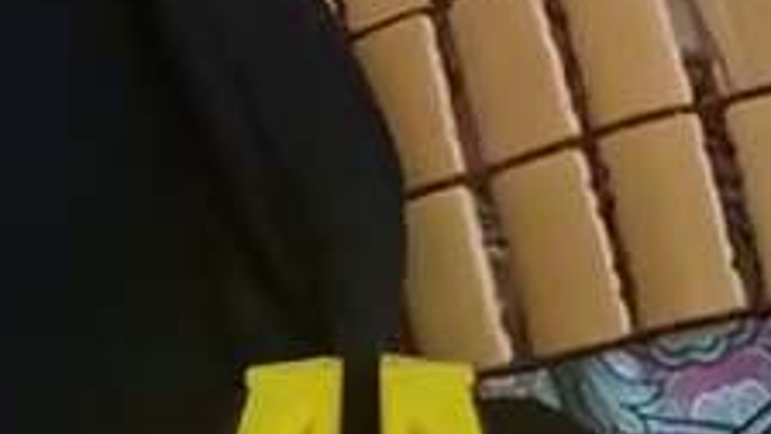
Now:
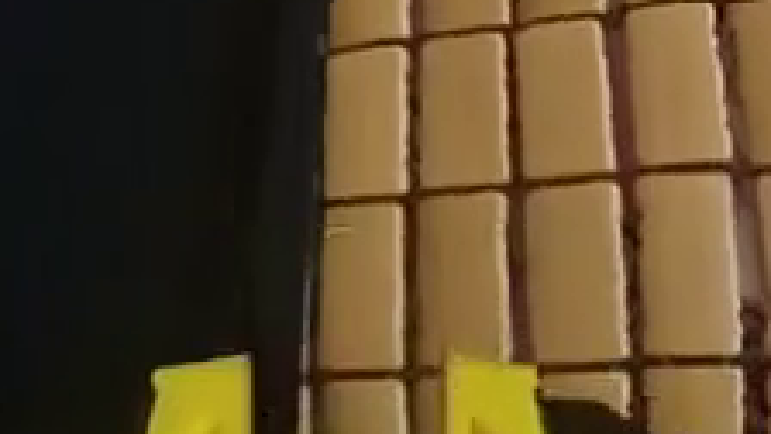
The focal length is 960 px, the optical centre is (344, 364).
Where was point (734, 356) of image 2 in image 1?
[686, 105]
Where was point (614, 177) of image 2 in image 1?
out of view
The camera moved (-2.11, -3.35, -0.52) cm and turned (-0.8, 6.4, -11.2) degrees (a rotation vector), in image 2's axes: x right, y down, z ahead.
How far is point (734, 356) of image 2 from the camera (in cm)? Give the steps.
Same point in image 1: (686, 105)
Lens distortion: too large to triangulate
Depth by eye ≈ 16.2 cm
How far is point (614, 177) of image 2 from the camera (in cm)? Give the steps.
Same point in image 1: out of view, so can't triangulate
Depth by eye ≈ 17.4 cm
